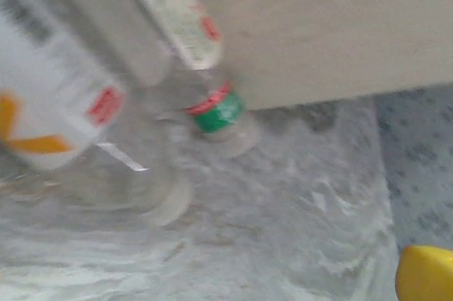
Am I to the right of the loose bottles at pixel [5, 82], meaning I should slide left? yep
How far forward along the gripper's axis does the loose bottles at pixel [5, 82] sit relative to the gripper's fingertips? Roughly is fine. 10 cm
